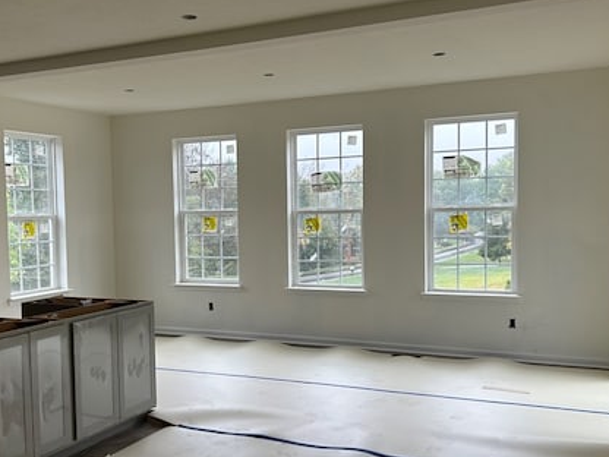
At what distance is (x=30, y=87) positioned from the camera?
6.24 m

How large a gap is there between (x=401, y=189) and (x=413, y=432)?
3140mm

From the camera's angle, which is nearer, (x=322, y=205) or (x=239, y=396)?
(x=239, y=396)

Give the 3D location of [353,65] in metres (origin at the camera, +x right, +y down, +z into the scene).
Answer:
(0.42, -1.43, 5.86)

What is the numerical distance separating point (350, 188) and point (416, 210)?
79cm

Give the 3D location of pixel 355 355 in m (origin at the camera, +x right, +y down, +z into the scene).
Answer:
(0.52, 1.32, 6.86)

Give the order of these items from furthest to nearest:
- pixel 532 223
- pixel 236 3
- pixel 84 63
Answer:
pixel 532 223 → pixel 84 63 → pixel 236 3

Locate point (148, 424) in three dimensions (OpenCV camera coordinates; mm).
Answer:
(-1137, 1427, 4674)

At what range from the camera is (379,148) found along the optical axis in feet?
23.4

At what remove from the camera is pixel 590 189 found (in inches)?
254

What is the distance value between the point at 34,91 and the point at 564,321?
18.7 feet

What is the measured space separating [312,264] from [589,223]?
2.85 metres

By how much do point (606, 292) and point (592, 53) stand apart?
221cm

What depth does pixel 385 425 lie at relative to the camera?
465 centimetres

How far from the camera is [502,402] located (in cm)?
524

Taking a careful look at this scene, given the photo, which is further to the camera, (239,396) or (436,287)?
(436,287)

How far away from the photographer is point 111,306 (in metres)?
4.54

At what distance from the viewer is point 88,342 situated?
4.14 metres

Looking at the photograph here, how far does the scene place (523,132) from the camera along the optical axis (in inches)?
261

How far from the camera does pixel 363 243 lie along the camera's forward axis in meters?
7.27

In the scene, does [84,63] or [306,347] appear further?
[306,347]

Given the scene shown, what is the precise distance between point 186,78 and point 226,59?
2.77 feet

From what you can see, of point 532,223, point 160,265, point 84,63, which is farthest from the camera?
point 160,265
